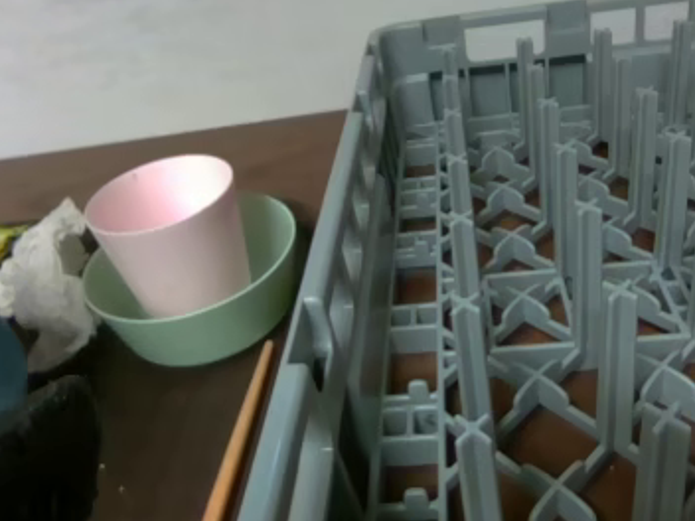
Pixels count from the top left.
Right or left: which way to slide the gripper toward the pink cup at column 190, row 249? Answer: That's left.
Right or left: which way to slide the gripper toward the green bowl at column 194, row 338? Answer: That's left.
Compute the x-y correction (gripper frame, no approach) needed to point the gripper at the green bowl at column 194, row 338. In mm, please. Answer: You'd move 103mm to the left and 125mm down.
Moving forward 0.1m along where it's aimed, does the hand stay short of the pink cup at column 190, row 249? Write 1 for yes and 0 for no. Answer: 1
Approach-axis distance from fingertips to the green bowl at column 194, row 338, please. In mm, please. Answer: 186mm in the pointing direction.
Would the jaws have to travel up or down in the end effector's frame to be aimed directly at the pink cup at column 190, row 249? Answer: Shift down.
